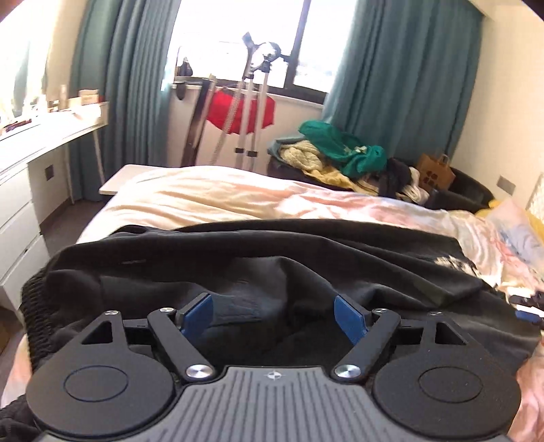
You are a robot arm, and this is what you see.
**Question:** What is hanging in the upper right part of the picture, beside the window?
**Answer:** It is a long blue-green curtain.

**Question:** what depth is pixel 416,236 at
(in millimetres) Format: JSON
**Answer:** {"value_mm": 546}

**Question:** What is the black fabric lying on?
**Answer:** A bed with a pale, patterned cover

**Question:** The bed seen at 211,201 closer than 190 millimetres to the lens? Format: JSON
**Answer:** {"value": false}

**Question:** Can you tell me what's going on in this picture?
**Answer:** A dark gripper reaches toward a large piece of black fabric, perhaps a garment, spread out in a bright room with a curtained window and more cloth piled at the back.

